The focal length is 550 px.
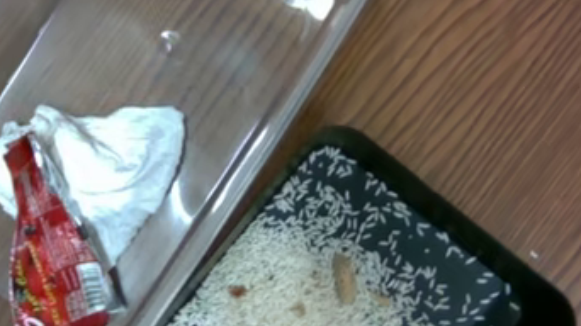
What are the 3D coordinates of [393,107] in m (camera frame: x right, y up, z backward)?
(0.064, 0.035, -0.371)

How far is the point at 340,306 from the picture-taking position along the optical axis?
360 mm

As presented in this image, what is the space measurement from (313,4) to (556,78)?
0.159 m

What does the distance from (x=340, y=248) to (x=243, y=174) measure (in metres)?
0.114

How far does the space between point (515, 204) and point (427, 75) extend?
98 mm

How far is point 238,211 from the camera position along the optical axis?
14.18 inches

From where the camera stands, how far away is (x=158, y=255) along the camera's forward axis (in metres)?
0.356

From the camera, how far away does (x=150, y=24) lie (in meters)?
0.362

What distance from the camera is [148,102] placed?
360 mm

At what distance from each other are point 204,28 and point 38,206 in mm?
158

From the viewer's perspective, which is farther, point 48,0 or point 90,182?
point 48,0

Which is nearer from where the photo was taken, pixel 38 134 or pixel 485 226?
pixel 38 134

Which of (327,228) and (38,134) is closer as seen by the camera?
(38,134)

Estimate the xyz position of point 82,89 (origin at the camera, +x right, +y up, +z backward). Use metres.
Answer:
(-0.141, 0.050, -0.357)

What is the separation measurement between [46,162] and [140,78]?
3.47 inches

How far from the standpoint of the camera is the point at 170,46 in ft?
1.189

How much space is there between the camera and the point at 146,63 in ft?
1.184

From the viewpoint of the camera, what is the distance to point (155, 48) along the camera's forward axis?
362mm

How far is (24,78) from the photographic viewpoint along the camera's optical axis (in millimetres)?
354

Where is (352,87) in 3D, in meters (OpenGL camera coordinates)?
(0.038, 0.049, -0.369)

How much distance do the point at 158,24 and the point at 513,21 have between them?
8.97 inches
